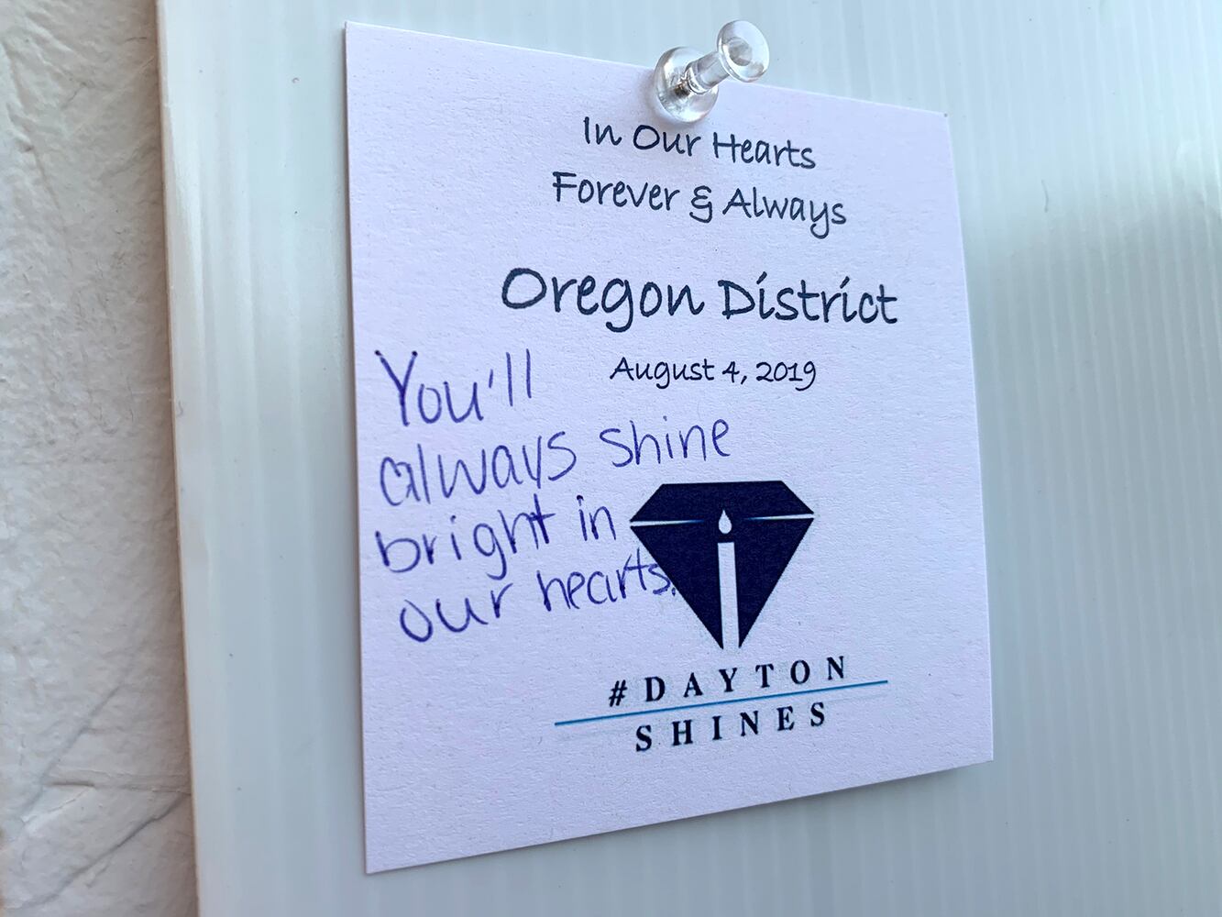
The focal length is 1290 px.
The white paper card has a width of 97 mm.
